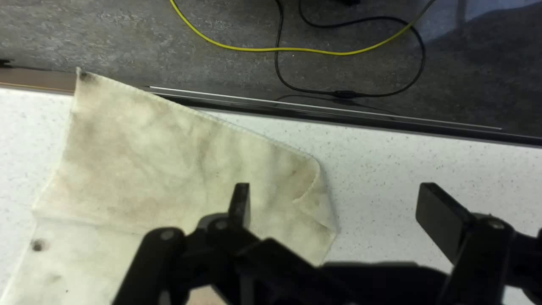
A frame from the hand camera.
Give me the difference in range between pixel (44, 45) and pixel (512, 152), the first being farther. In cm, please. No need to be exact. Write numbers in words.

seventy-five centimetres

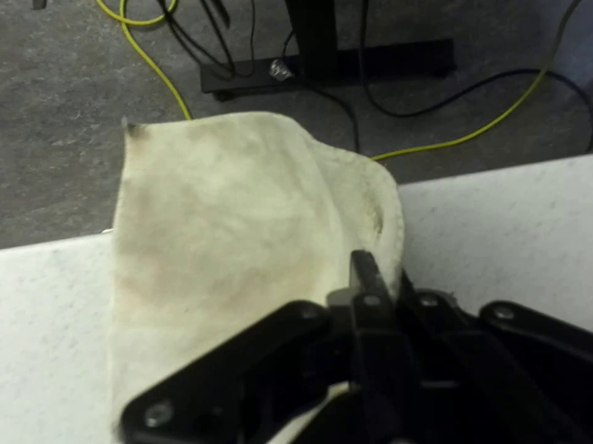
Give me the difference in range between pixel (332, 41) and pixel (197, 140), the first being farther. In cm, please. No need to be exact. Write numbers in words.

seventy-three centimetres

